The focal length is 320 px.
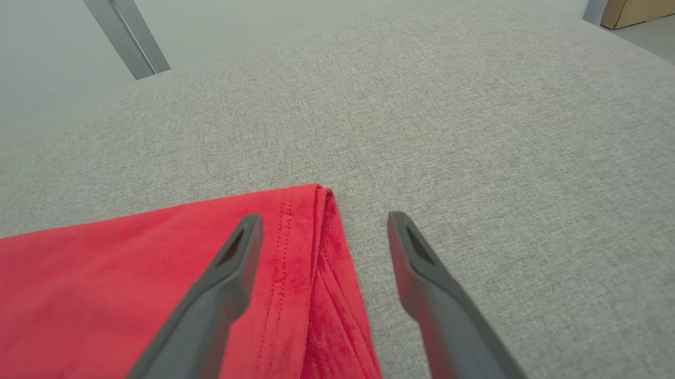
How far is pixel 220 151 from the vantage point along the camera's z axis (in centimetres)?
22.2

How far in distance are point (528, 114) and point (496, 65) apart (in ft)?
0.204

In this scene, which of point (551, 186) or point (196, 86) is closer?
point (551, 186)

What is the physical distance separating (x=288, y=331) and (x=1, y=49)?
2.475 feet

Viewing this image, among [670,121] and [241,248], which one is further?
[670,121]

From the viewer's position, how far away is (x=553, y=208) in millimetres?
168

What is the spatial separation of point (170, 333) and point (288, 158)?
0.156 meters

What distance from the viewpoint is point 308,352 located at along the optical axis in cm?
13.0

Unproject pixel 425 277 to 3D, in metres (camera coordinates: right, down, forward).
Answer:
(0.022, 0.022, 0.082)

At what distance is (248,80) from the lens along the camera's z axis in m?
0.287

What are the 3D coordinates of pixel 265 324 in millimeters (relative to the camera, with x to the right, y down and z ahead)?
(-30, 57, 132)

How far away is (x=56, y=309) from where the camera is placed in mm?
142

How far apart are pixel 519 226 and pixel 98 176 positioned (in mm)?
272

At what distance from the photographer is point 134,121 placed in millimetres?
268

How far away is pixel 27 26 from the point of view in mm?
498

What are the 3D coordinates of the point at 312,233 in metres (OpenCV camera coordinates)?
(-0.013, 0.022, 0.158)

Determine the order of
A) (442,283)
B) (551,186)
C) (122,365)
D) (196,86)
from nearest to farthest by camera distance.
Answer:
(442,283), (122,365), (551,186), (196,86)

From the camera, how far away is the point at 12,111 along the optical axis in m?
0.579

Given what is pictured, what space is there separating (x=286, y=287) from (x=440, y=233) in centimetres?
8.1

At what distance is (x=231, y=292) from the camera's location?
76 millimetres

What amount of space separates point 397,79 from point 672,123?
170mm

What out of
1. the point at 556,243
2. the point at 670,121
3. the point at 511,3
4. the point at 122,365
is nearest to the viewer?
the point at 122,365

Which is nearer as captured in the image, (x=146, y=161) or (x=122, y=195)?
(x=122, y=195)
